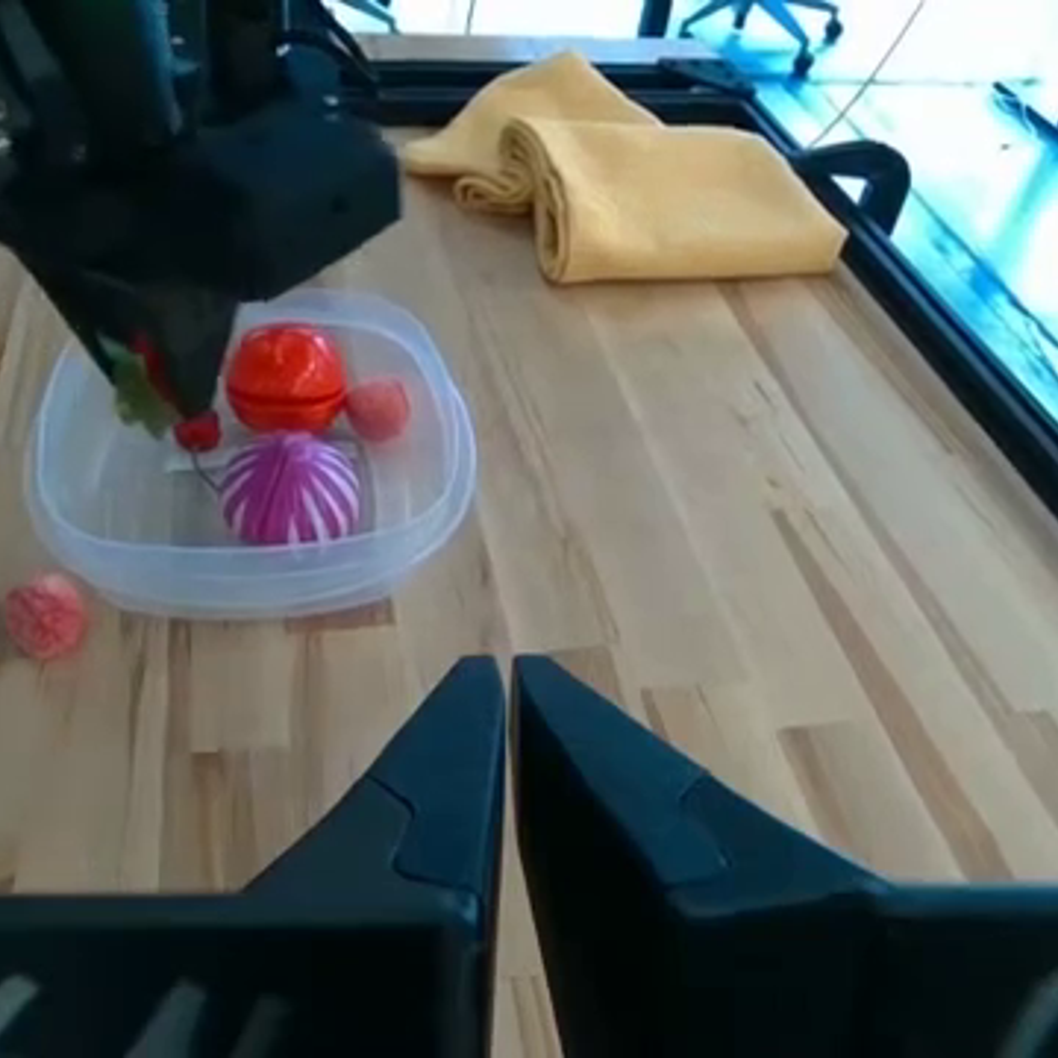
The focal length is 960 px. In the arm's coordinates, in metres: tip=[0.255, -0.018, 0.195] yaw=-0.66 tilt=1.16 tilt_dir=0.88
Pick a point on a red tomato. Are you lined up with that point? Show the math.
Red tomato: pixel (289, 374)
Where the gripper would land, going straight down: below the image
Gap right in the image ≈ -0.059 m
Gap up in the image ≈ 0.276 m
Image right, in the arm's axes = (cos(yaw), sin(yaw)) = (cos(-0.66), sin(-0.66)) = (0.790, -0.613)
Image up, in the arm's axes = (-sin(yaw), cos(yaw)) = (0.613, 0.790)
Move = gap right * image right + gap up * image up = -0.059 * (0.790, -0.613) + 0.276 * (0.613, 0.790) = (0.123, 0.254) m
New position = tip + move = (0.255, -0.018) + (0.123, 0.254) = (0.378, 0.236) m
Distance to move = sqrt(0.123^2 + 0.254^2) = 0.282 m
Lined up (within 0.02 m)? 0.282 >= 0.02, so no
